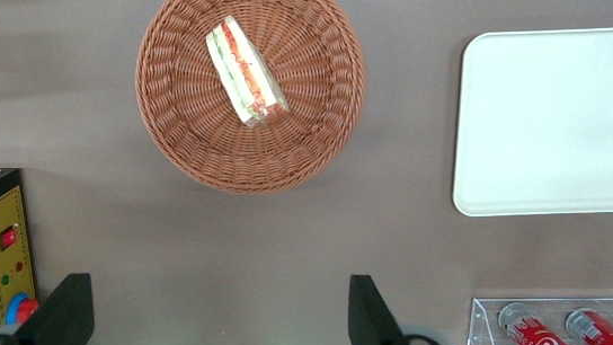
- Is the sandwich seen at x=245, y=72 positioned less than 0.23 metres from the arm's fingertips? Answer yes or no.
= no
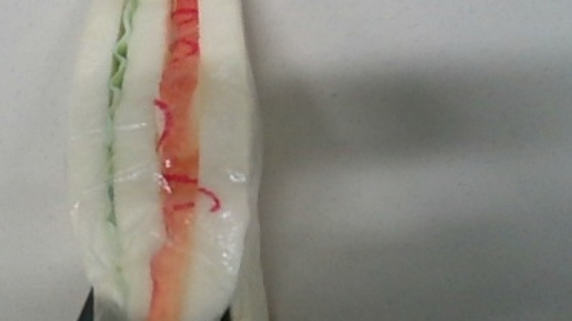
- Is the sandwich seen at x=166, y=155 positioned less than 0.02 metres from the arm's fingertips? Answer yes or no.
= no
